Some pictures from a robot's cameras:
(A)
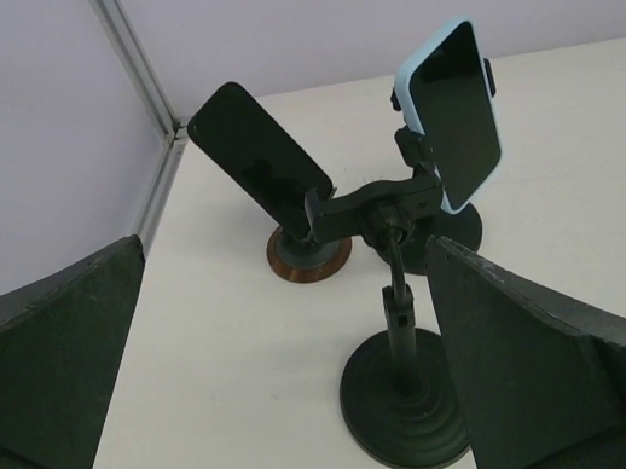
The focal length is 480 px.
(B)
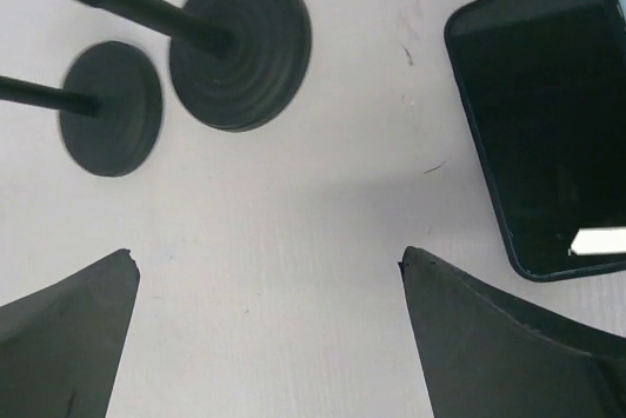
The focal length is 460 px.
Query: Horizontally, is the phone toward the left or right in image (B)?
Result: Right
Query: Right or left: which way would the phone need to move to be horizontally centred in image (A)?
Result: Left
